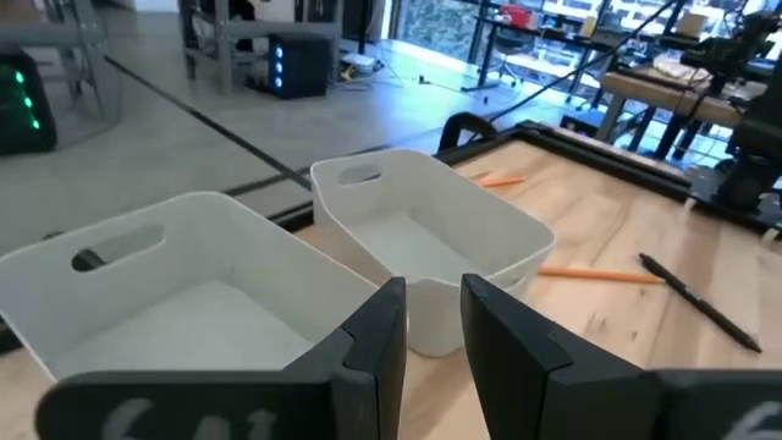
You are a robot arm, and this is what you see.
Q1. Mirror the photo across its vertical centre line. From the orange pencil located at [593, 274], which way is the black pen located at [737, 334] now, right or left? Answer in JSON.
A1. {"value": "left"}

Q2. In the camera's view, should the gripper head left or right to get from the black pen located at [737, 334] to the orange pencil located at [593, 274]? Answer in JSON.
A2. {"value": "left"}

